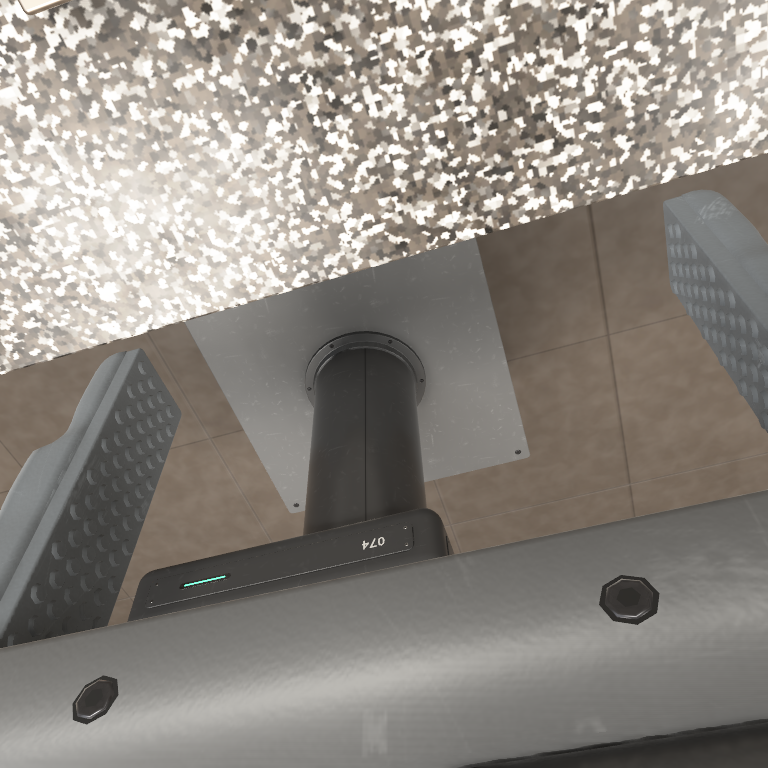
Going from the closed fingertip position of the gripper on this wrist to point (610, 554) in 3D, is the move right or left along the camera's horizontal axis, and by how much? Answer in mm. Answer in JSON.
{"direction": "right", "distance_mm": 17}

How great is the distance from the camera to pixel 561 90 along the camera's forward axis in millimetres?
380

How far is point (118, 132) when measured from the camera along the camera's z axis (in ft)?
1.27

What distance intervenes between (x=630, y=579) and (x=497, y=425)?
3.925 feet

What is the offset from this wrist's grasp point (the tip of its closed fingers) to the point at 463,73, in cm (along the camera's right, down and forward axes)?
(3.8, -14.6, 22.0)

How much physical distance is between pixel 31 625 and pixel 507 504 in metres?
1.74

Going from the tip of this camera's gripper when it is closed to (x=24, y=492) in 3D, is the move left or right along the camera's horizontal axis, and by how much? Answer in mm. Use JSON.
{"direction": "left", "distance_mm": 65}

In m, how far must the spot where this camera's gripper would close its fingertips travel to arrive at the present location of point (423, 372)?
1.01

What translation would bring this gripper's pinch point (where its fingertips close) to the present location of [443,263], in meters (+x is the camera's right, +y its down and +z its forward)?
(0.084, -0.162, 0.905)

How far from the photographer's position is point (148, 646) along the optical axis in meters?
0.07

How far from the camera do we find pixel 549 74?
1.230ft

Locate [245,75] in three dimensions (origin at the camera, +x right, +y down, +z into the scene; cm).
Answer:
(-7.1, -15.9, 37.2)

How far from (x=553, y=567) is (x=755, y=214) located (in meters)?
1.49

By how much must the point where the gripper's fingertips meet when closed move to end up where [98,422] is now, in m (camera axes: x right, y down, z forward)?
(-0.057, 0.022, -0.016)

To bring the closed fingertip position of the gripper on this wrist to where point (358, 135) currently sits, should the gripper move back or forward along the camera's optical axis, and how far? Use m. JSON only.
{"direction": "forward", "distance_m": 0.237}

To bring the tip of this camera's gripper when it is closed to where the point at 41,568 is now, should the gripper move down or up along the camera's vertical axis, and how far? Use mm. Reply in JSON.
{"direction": "down", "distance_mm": 43}

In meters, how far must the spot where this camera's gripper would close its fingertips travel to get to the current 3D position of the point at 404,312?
0.96

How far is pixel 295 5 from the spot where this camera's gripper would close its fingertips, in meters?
0.27

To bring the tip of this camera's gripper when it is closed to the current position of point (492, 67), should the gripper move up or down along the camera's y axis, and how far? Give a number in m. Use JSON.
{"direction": "up", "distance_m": 0.149}

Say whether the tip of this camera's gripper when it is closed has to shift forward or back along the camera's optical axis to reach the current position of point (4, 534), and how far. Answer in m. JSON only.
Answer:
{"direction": "back", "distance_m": 0.037}
